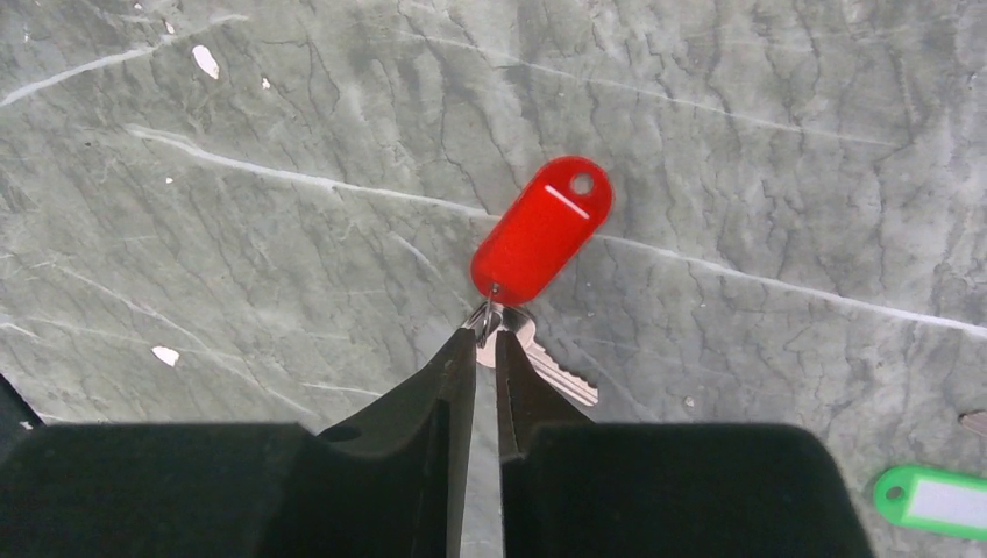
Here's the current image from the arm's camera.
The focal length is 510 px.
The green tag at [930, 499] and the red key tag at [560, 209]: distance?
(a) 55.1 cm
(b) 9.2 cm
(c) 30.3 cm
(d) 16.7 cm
(d)
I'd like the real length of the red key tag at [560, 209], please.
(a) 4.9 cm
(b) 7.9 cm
(a)
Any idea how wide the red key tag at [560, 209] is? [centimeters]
2.1 cm.
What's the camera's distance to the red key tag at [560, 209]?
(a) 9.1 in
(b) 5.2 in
(b)
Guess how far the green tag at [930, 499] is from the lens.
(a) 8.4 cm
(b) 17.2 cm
(b)
